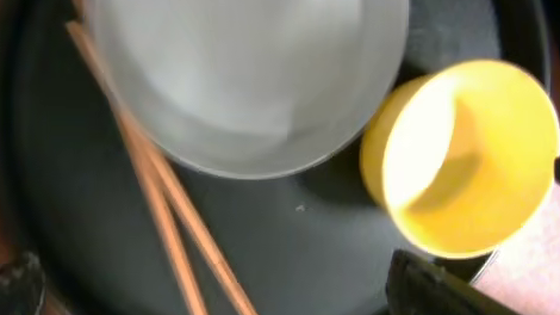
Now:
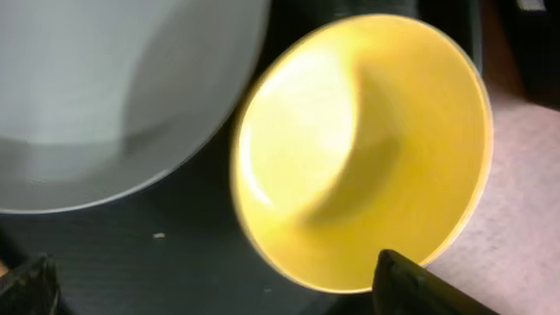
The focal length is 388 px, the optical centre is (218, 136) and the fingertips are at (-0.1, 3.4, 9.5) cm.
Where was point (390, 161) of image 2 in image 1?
[472, 170]
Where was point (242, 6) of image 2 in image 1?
[385, 50]
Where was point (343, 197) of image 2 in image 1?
[434, 194]
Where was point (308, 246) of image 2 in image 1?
[414, 222]
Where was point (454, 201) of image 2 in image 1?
[524, 205]
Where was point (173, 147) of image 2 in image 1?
[325, 143]
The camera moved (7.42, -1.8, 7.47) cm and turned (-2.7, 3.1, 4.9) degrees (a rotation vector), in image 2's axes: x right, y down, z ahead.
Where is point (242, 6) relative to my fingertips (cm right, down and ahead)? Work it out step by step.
Match in image 1: (385, 50)
Lens distortion: small
Corrected for the turn = (385, 50) rotated by (2.7, -3.1, -4.9) degrees = (354, 20)
Parallax in x = 354 - 242 = 112 px
Pixels from centre = 354 - 218 = 136 px
Depth = (focal length * move right - pixels from centre * move ahead) / parallax = (388 * 7.42 - 136 * 7.47) / 112 = (2878.96 - 1015.92) / 112 = 1863.04 / 112 = 16.6 cm
Right of the camera = (x - centre x) * depth / focal length = (242 - 218) * 16.6 / 388 = 1.0 cm
Down from the camera = (y - centre y) * depth / focal length = (6 - 136) * 16.6 / 388 = -5.6 cm
From the fingertips = (right, down, depth) - fingertips = (1.0, -5.6, 16.6) - (-0.1, 3.4, 9.5) = (1.1, -9.0, 7.1) cm
Between the fingers? no
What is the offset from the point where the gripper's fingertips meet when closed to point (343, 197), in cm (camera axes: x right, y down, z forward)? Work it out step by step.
Match in image 1: (434, 194)
Lens distortion: small
Corrected for the turn = (434, 194) rotated by (2.7, -3.1, -4.9) degrees = (410, 157)
Parallax in x = 410 - 343 = 67 px
Pixels from centre = 410 - 218 = 192 px
Depth = (focal length * move right - pixels from centre * move ahead) / parallax = (388 * 7.42 - 192 * 7.47) / 67 = (2878.96 - 1434.24) / 67 = 1444.72 / 67 = 21.6 cm
Right of the camera = (x - centre x) * depth / focal length = (343 - 218) * 21.6 / 388 = 7.0 cm
Down from the camera = (y - centre y) * depth / focal length = (197 - 136) * 21.6 / 388 = 3.4 cm
From the fingertips = (right, down, depth) - fingertips = (7.0, 3.4, 21.6) - (-0.1, 3.4, 9.5) = (7.1, 0.0, 12.1) cm
Between the fingers? no
